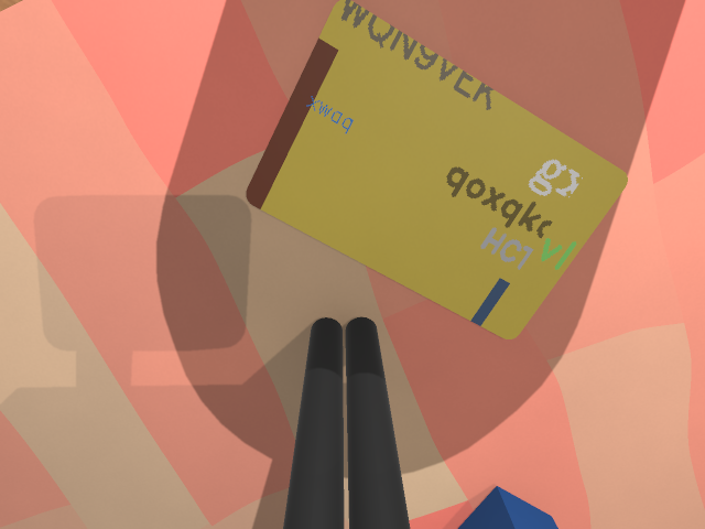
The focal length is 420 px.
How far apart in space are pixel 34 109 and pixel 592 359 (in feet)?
0.54

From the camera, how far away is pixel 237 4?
98mm

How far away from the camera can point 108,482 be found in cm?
13.6

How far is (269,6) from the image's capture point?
98 mm

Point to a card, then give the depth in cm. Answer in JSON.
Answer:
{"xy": [430, 174], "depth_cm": 10.8}

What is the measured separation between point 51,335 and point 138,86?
0.247 ft

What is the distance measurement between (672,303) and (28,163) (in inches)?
7.02

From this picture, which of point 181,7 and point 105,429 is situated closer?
point 181,7

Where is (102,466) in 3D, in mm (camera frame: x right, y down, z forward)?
(-80, 65, 134)

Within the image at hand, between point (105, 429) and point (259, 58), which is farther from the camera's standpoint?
point (105, 429)

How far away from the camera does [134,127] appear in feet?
0.34

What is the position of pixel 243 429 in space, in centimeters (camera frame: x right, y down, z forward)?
(-3.4, 5.1, 13.0)

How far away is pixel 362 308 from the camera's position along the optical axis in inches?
4.69

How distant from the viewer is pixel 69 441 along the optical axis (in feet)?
0.43

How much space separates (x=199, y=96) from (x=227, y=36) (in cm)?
1.5

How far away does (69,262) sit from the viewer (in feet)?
0.38

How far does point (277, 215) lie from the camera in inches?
4.36
